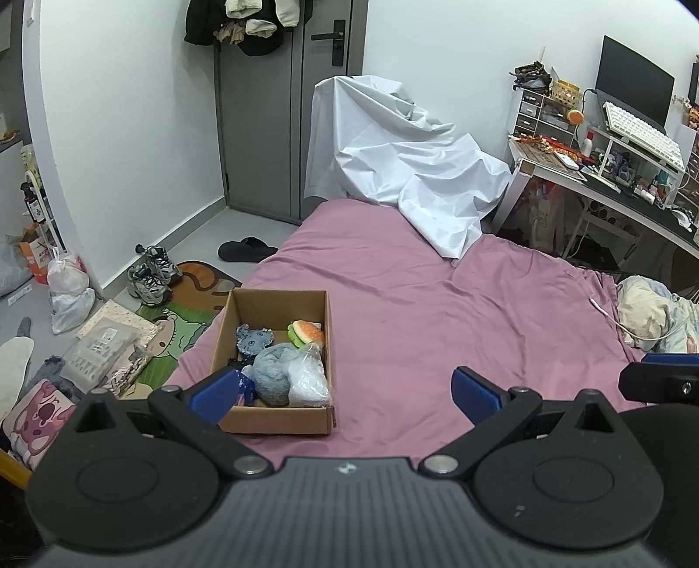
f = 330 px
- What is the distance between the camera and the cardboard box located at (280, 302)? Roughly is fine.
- 52 centimetres
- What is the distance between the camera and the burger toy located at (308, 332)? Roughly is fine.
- 48 centimetres
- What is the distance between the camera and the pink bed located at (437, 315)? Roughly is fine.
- 61 centimetres
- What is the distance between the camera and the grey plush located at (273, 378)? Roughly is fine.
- 42 centimetres
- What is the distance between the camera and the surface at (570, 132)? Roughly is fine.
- 84 centimetres
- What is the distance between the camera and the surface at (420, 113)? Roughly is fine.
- 103 centimetres
